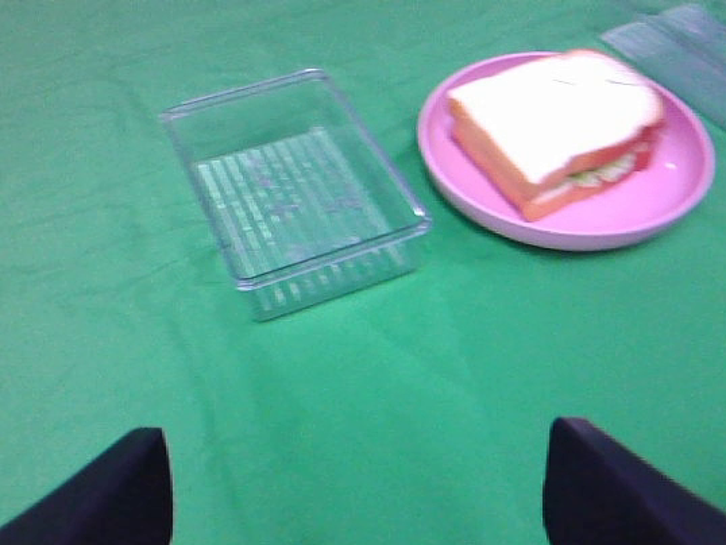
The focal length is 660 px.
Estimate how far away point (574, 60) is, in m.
0.523
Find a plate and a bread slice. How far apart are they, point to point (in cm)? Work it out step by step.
Plate: pixel (630, 212), depth ≈ 48.4 cm
Bread slice: pixel (559, 127), depth ≈ 48.0 cm
Offset in the image plane ≈ 8.0 cm
Depth offset = 48.4 - 48.0 = 0.4 cm
Distance = sqrt(offset in the image plane^2 + depth offset^2) = sqrt(8.0^2 + 0.4^2) = 8.0 cm
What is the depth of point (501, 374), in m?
0.410
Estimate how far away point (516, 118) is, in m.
0.487
